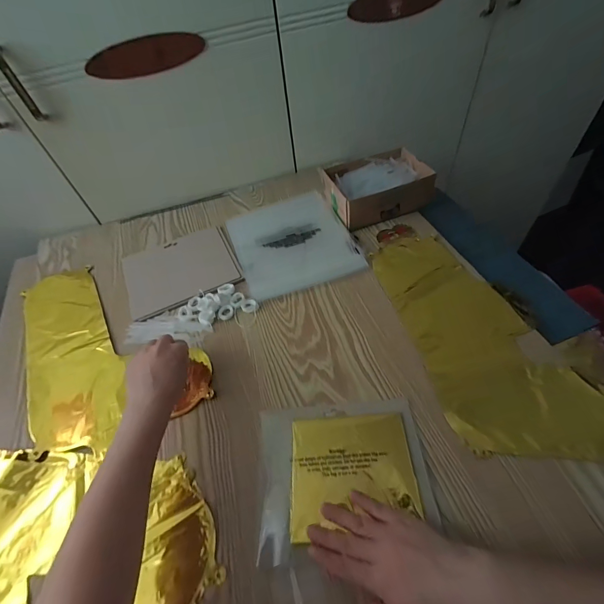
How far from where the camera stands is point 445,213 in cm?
70.9

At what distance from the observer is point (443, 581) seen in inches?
11.05

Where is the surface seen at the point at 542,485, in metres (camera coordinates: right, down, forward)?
(0.265, 0.203, 0.361)

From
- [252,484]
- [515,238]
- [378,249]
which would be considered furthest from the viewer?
[515,238]

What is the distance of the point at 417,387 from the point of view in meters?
0.438

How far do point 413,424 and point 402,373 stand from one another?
6.9 cm

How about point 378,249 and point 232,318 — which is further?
point 378,249

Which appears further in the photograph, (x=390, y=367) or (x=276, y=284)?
(x=276, y=284)

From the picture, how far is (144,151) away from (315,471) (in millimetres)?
637

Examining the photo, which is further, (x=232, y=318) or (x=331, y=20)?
(x=331, y=20)

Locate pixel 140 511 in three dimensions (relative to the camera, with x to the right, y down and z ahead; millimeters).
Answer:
(-151, 196, 306)

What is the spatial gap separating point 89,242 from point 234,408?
512 mm

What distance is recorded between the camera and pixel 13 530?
0.383 meters

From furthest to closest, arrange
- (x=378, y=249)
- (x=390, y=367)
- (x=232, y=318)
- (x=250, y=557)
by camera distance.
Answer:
(x=378, y=249), (x=232, y=318), (x=390, y=367), (x=250, y=557)

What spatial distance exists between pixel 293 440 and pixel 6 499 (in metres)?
0.358

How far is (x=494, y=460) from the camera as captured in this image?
380 millimetres

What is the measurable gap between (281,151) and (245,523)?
0.717 metres

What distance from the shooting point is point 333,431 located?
0.409 meters

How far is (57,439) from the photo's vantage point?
436mm

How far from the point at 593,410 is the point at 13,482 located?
0.730 m

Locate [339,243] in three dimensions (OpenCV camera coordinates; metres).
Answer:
(0.070, -0.108, 0.608)

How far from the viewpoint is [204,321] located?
0.532 m

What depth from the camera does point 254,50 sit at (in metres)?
0.601
